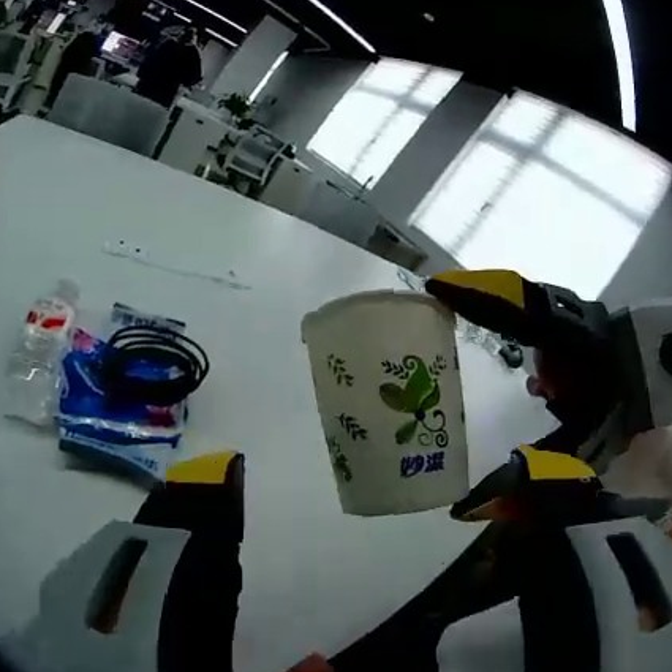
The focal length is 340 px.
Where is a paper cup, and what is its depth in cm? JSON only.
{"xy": [385, 362], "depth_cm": 11.4}
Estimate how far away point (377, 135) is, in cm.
356.3
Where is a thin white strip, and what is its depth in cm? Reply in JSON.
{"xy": [345, 27], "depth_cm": 309.5}
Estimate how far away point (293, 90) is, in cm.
490.2
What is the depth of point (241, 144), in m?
2.765
